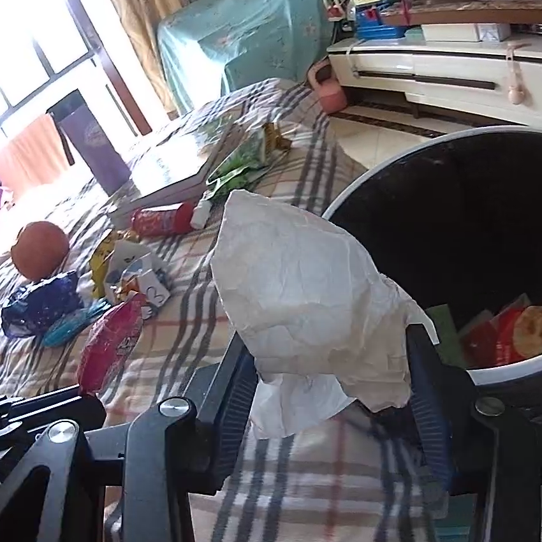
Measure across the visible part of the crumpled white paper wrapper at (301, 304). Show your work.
True size: about 4.8 cm
Edge pixels: (229, 325), (391, 279)
Size in the image = sqrt((391 - 229)^2 + (325 - 279)^2) = 168 px
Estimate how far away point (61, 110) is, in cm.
51.9
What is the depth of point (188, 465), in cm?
6.4
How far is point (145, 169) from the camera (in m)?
0.530
